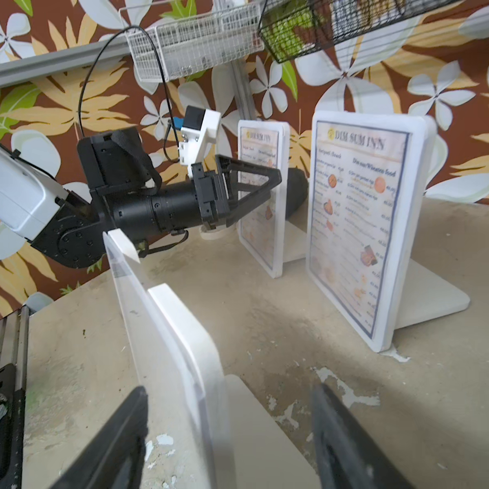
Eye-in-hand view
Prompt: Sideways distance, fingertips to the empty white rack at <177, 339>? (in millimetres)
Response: left: 18 millimetres

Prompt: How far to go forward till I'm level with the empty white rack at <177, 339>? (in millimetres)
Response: 10 millimetres

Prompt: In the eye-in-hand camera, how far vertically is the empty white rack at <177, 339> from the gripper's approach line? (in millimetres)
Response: up: 17 millimetres

